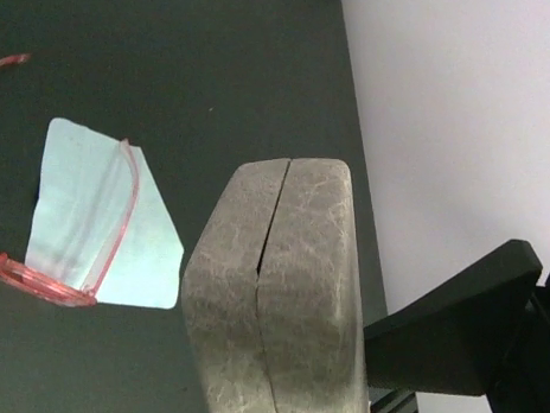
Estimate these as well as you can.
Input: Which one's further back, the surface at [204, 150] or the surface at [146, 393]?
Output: The surface at [204, 150].
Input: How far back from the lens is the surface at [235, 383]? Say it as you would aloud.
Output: One hundred seventeen millimetres.
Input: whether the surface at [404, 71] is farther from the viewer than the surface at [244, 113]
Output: Yes.
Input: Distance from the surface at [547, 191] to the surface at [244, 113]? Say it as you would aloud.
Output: Four hundred sixty-one millimetres.
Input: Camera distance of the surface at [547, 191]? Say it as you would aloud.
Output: Seven hundred twenty-five millimetres.
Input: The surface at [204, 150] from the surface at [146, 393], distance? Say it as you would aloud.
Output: Two hundred thirty-five millimetres.
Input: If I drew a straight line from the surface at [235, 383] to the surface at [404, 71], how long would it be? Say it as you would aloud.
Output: Eight hundred twenty-four millimetres.
